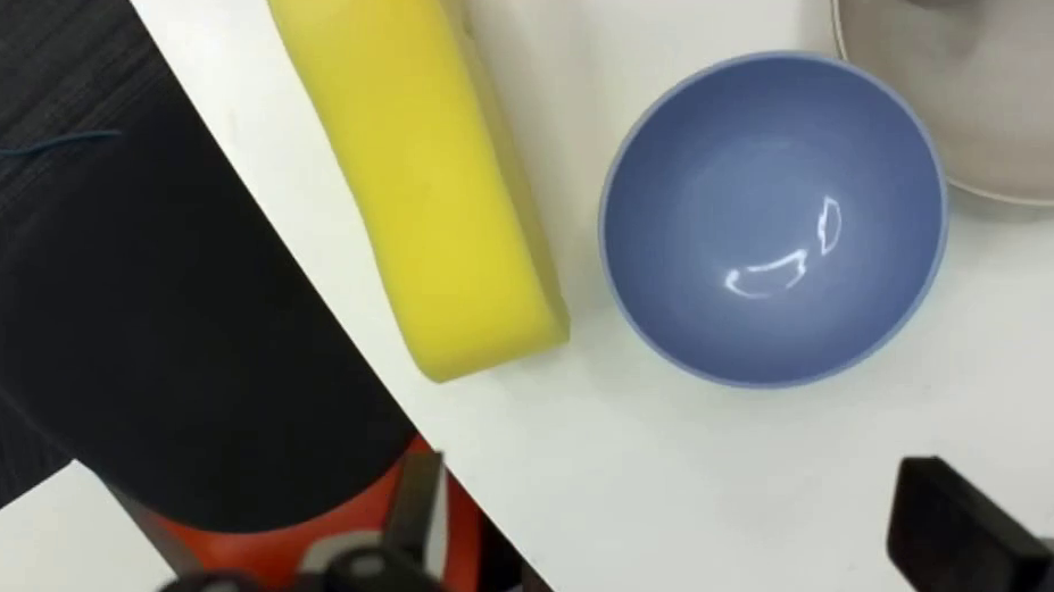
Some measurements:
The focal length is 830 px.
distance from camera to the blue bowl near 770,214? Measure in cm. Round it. 44cm
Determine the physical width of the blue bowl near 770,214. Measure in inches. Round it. 6in
